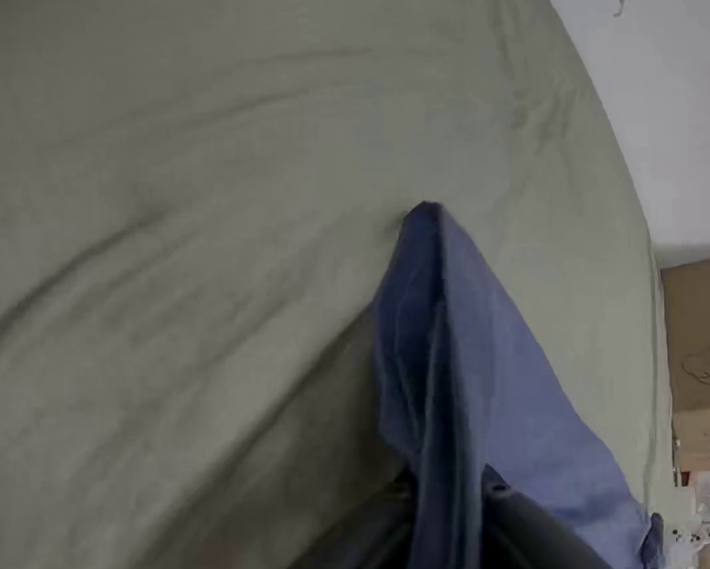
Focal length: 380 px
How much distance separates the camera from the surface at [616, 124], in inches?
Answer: About 33.1 inches.
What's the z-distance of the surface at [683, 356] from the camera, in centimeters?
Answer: That's 80.9 centimeters.
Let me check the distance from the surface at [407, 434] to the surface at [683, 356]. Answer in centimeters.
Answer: Around 118.9 centimeters.
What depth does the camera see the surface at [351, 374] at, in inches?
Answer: Approximately 4.7 inches.
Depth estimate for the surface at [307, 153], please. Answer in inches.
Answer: Close to 5.0 inches.
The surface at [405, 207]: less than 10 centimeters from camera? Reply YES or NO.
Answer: NO
